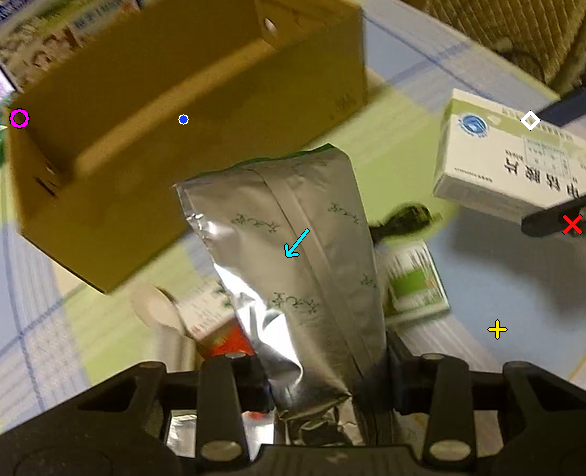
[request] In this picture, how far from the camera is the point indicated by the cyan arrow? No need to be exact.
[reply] About 12cm from the camera.
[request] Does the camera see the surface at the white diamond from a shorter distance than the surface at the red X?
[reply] No.
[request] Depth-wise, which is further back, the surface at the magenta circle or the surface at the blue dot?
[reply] The more distant is the surface at the magenta circle.
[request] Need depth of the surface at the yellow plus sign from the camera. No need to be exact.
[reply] The camera is 27cm from the surface at the yellow plus sign.
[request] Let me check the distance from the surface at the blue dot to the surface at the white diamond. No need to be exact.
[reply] About 23cm.
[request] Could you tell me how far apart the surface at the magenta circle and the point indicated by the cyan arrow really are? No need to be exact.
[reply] That's roughly 40cm.
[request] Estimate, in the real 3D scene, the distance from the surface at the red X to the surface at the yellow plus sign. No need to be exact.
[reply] It's about 15cm.
